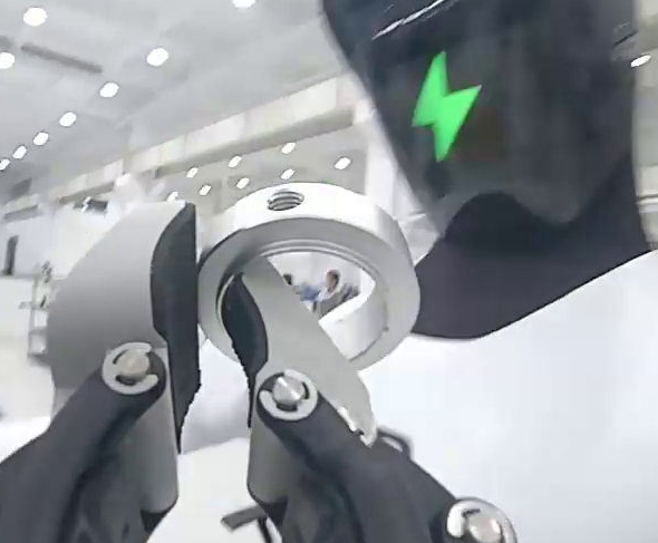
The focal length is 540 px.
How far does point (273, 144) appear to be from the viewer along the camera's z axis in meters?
7.852

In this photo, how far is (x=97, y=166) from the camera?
26.017 ft

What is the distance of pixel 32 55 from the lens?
6617 millimetres

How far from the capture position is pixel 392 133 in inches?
14.92

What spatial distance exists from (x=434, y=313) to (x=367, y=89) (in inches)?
6.17

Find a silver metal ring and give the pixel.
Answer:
(308,270)

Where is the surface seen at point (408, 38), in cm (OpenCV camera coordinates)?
(4.9, -14.3, 33.9)

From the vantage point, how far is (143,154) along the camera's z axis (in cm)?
795.0

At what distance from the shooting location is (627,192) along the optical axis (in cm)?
36.3

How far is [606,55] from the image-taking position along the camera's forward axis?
316 mm

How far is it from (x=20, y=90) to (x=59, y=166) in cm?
127.4

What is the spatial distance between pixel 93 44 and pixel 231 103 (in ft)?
6.926

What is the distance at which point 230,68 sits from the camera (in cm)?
702.8

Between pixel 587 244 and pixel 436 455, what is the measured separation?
16.4 cm

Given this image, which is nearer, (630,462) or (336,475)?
(336,475)

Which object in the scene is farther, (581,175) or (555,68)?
(581,175)

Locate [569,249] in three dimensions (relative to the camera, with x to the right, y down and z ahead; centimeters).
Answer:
(14.3, -1.4, 35.7)

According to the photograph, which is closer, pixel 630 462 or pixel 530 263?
pixel 630 462
